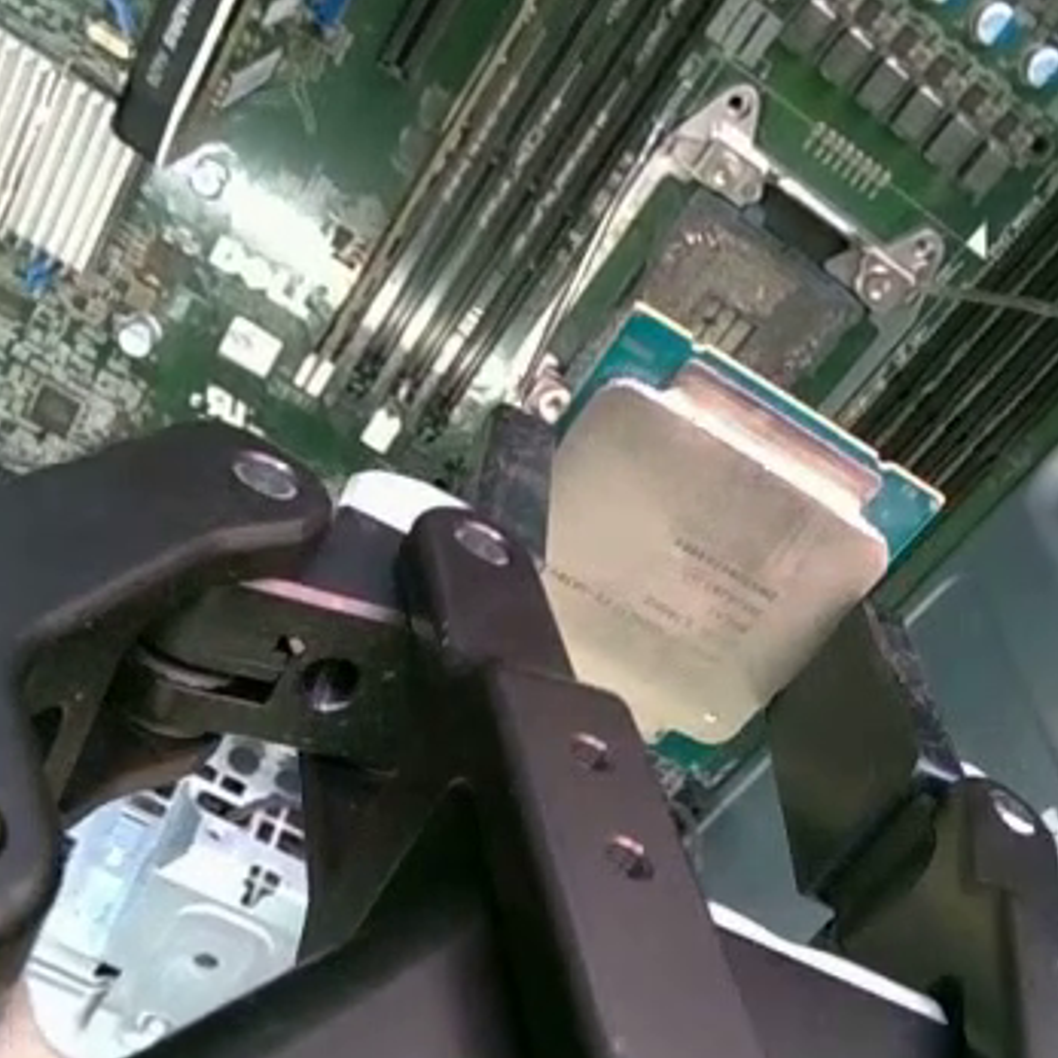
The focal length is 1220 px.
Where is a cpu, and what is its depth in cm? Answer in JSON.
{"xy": [718, 553], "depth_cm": 14.5}
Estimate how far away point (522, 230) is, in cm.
28.7
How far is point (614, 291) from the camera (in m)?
0.295
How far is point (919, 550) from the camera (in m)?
0.332
